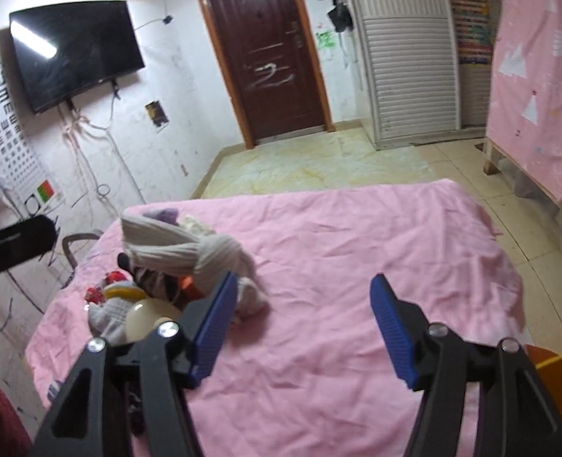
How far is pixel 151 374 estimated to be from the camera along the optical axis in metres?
0.060

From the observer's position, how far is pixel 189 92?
2.126 metres

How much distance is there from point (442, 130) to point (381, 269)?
6.930 feet

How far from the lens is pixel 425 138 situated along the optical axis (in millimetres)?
1788

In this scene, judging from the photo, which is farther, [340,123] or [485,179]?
[340,123]

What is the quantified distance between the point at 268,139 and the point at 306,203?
248.7cm

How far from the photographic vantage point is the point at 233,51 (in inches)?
80.70

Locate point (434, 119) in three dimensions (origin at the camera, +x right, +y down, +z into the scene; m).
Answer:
(1.195, -0.856, 1.684)

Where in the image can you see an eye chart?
[1, 117]

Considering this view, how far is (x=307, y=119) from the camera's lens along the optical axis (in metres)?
2.446

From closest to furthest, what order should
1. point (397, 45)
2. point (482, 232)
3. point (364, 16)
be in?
point (482, 232)
point (364, 16)
point (397, 45)

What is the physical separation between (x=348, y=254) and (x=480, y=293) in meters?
0.126

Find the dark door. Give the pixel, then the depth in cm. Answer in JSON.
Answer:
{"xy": [271, 42], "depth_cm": 197.8}

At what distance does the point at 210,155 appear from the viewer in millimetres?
2444

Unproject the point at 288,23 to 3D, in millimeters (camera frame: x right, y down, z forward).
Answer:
(22, -1831, 1837)

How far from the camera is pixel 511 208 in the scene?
1063 mm

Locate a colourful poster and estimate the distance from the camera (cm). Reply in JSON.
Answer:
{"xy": [472, 25], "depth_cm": 112.7}

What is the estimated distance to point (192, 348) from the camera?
2.97 inches

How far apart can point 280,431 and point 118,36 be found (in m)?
1.873

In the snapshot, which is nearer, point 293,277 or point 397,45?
point 293,277
